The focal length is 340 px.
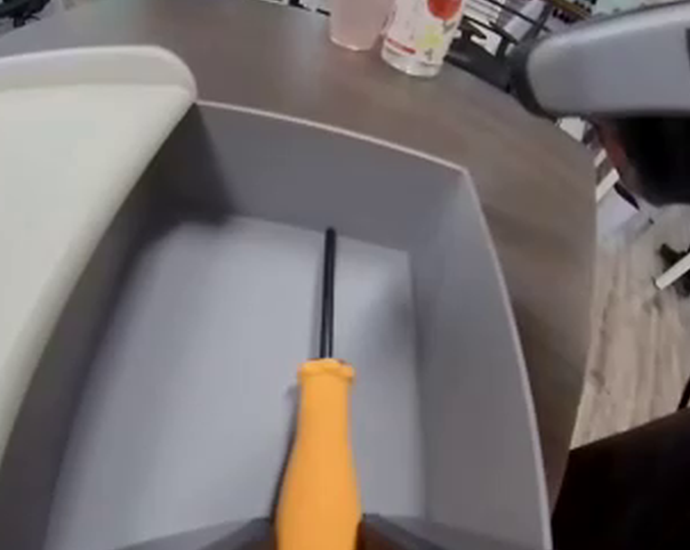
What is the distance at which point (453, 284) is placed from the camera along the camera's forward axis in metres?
0.137

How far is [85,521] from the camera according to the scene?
70 mm

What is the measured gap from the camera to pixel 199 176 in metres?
0.147

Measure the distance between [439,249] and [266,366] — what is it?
3.54 inches

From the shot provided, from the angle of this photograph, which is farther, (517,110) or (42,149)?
(517,110)

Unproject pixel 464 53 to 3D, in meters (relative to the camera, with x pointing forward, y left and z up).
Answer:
(1.031, -0.381, 0.707)

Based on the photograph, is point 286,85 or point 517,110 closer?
point 286,85

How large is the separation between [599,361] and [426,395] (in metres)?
1.636

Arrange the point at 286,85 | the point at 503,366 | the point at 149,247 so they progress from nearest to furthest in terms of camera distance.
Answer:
the point at 503,366, the point at 149,247, the point at 286,85

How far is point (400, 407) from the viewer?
12.8cm

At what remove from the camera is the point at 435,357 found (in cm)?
13.4

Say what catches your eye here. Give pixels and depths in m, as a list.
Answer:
- grey open container (138, 389): 0.103 m
- screwdriver (314, 507): 0.087 m

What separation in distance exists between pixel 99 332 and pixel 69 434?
0.040 m

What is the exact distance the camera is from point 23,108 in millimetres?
96

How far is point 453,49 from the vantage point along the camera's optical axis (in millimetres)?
1033

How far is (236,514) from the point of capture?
87mm

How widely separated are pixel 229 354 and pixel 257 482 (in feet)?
0.158

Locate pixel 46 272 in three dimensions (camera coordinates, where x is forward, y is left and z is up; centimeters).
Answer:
(6.1, 6.6, 0.4)
